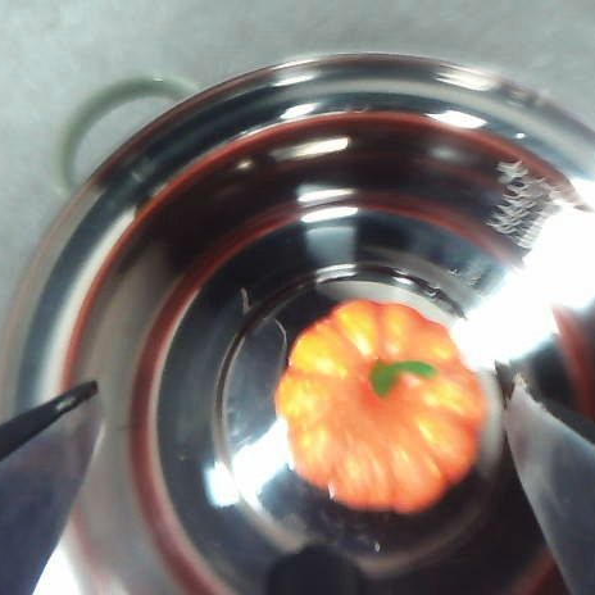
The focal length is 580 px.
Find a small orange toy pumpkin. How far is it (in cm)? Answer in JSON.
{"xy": [385, 407], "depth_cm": 19.8}
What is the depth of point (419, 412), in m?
0.196
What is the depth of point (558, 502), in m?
0.110
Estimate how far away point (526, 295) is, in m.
0.247
